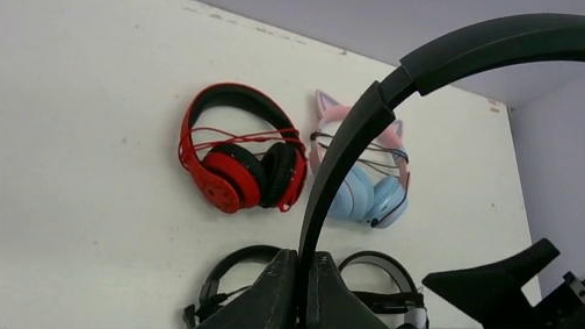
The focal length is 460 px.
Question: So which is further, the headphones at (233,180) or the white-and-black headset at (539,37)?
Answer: The headphones.

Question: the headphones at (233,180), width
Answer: ~17.0 cm.

